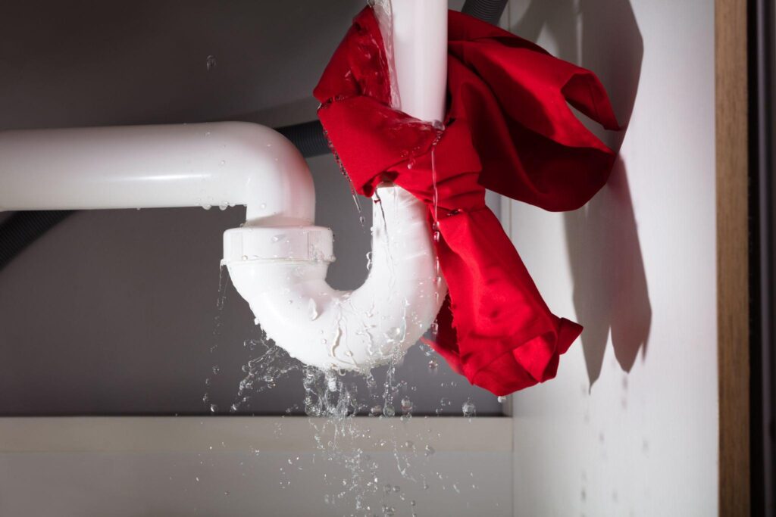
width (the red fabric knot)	6.0 inches
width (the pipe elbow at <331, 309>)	5.0 inches
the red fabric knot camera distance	21.1 inches
